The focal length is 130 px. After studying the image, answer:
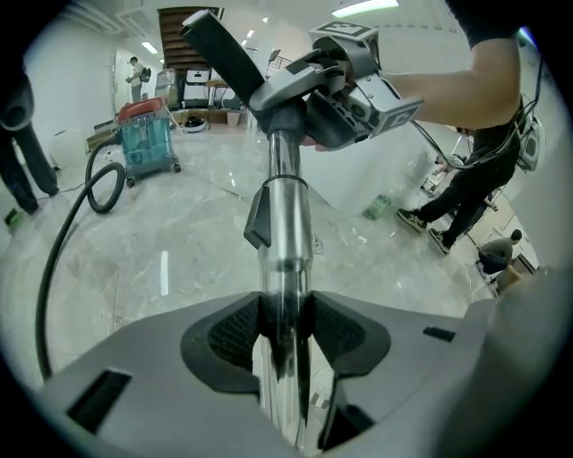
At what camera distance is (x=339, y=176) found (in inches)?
26.85

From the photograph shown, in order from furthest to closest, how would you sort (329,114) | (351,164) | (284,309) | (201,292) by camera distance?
(351,164)
(201,292)
(329,114)
(284,309)

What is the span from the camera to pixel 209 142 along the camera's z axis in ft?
3.653

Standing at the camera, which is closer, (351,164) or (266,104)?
(266,104)

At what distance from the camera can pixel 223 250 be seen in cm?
39.1

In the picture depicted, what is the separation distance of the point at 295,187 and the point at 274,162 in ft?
0.112

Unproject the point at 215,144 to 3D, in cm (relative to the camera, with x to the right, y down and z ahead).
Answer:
(-68.5, -79.6, 109.6)

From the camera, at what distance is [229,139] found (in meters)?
1.329

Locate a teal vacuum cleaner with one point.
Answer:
[148, 134]

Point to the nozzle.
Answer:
[220, 50]

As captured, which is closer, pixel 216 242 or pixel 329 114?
pixel 329 114

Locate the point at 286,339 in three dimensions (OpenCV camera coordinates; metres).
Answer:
(0.000, 0.088, 0.089)

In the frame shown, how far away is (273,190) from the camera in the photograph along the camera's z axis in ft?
0.369

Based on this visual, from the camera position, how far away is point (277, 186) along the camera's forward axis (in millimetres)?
112

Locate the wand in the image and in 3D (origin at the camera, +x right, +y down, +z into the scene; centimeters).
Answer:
(287,224), at (0.1, -0.3, 10.6)

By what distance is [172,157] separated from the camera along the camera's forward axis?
1.976 ft

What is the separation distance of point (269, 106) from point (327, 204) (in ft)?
2.272

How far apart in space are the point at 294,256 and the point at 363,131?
0.560 ft

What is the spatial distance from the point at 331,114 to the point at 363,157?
57.5 centimetres

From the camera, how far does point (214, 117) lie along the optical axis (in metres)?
2.014
